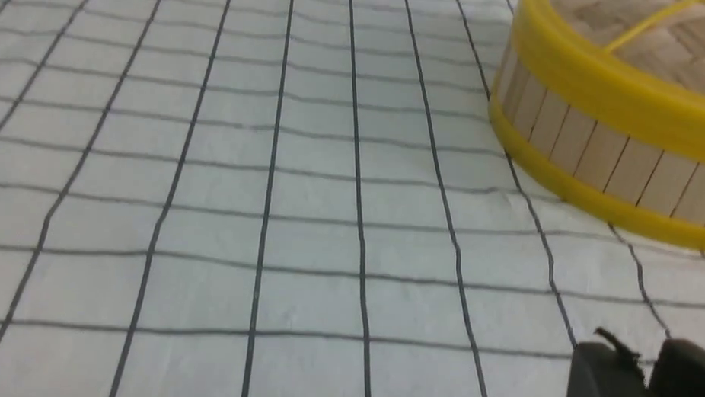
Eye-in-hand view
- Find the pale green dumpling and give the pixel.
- can't see any pale green dumpling
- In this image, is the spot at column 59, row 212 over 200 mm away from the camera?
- yes
